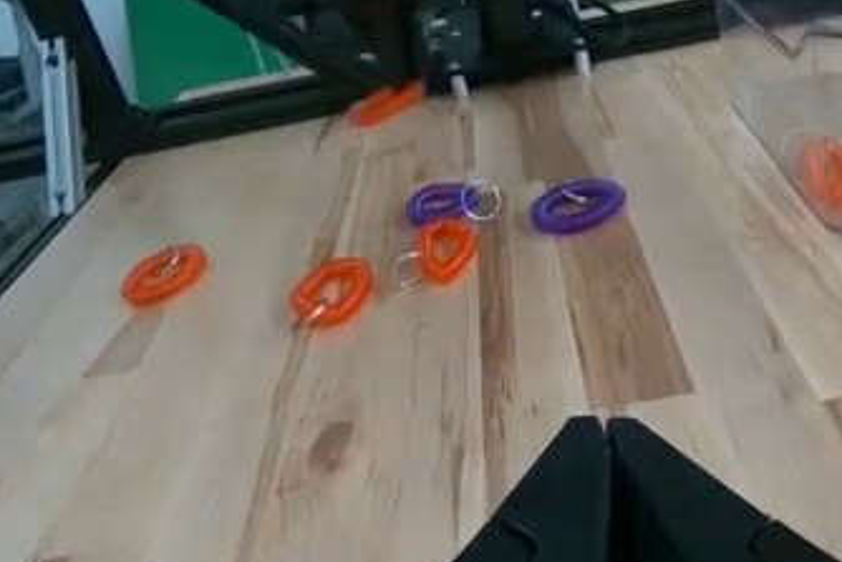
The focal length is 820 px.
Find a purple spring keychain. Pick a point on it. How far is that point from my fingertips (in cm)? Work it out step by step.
Where the fingertips would meet: at (612, 450), depth ~ 10.9 cm
Purple spring keychain: at (581, 202), depth ~ 49.9 cm
Ahead = object depth - fingertip depth = 49.9 - 10.9 = 39.0 cm
Right of the fingertips ~ 1.9 cm
Down from the fingertips ~ -8.4 cm
Total distance = sqrt(ahead**2 + right**2 + down**2) = sqrt(39.0**2 + 1.9**2 + (-8.4)**2) = 39.9 cm
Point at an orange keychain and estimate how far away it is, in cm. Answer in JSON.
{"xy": [323, 308], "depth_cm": 43.9}
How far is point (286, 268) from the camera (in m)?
0.503
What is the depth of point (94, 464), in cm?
37.0
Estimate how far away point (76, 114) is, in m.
0.689
